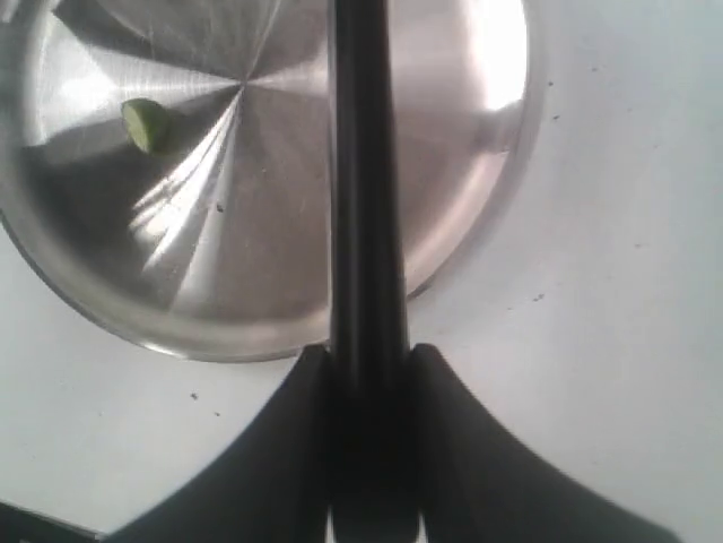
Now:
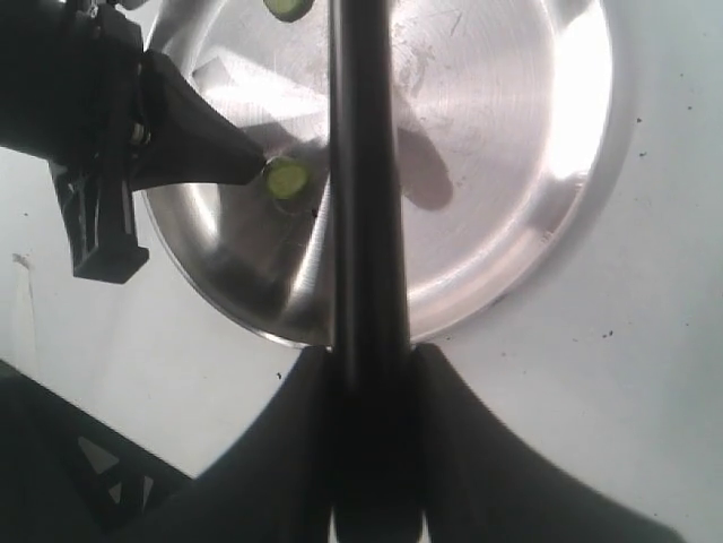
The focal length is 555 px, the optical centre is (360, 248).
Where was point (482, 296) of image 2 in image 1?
[418, 274]
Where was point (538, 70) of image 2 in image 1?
[449, 34]
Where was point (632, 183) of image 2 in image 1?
[549, 146]
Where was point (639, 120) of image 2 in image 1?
[551, 83]
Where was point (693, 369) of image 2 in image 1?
[621, 320]
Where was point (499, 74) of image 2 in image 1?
[410, 38]
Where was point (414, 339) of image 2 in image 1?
hidden
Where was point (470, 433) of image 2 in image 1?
on the gripper
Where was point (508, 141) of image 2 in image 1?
[427, 109]
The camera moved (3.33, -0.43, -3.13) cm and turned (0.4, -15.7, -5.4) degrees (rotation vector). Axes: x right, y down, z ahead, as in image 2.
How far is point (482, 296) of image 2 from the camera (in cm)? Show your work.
Same point in image 1: (418, 274)
Lens distortion: small
Without the rotation = (418, 274) rotated by (-0.4, 15.7, 5.4) degrees = (577, 293)
Shift in x = 577 − 482 = 95 px
Pixels from centre = 577 − 360 = 217 px
Depth = (focal length × move right − pixels from centre × move ahead) / shift = (555 × 3.33 − 217 × (-3.13)) / 95 = (1848.15 − (-679.21)) / 95 = 2527.36 / 95 = 26.6 cm
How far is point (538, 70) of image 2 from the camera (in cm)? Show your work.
Same point in image 1: (449, 34)
Lens distortion: small
Without the rotation = (449, 34) rotated by (-0.4, 15.7, 5.4) degrees = (638, 37)
Shift in x = 638 − 538 = 100 px
Pixels from centre = 638 − 360 = 278 px
Depth = (focal length × move right − pixels from centre × move ahead) / shift = (555 × 3.33 − 278 × (-3.13)) / 100 = (1848.15 − (-870.14)) / 100 = 2718.29 / 100 = 27.2 cm
